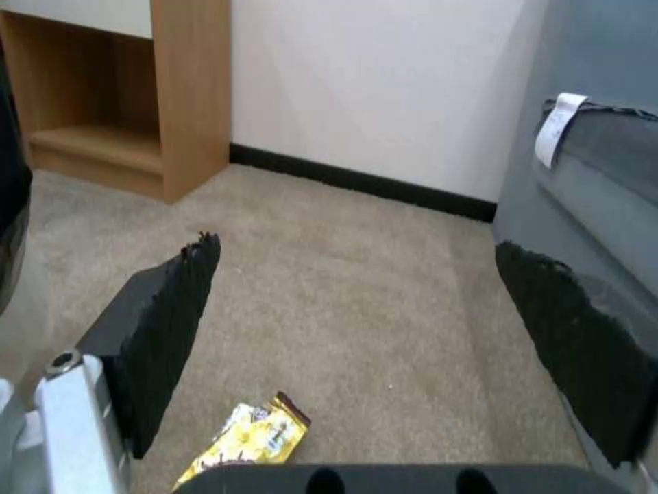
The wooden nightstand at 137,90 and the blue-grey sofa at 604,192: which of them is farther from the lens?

My answer is the wooden nightstand.

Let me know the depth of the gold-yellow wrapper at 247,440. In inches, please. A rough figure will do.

Roughly 14 inches.

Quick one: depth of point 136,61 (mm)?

The camera is 1031 millimeters from point 136,61.

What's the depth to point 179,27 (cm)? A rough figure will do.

It's 75 centimeters away.

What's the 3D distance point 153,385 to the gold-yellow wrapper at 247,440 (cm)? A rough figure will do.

Around 32 centimeters.

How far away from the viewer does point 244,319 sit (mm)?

537 millimeters, roughly.

